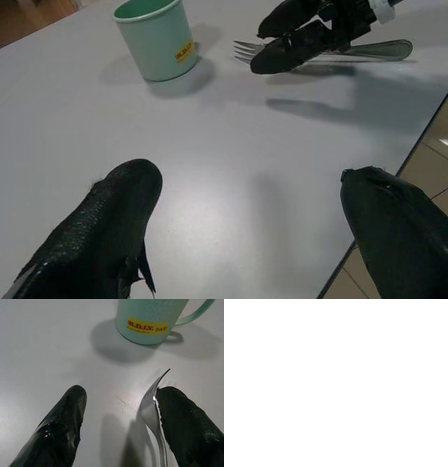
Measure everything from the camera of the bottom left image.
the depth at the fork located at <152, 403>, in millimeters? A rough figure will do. 116
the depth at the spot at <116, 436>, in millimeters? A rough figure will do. 122
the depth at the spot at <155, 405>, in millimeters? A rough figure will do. 112
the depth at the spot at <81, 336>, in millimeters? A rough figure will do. 174
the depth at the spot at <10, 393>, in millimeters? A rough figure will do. 130
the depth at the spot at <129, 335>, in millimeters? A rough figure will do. 178
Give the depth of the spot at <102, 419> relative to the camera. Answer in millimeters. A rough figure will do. 127
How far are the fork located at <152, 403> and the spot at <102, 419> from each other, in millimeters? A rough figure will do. 46
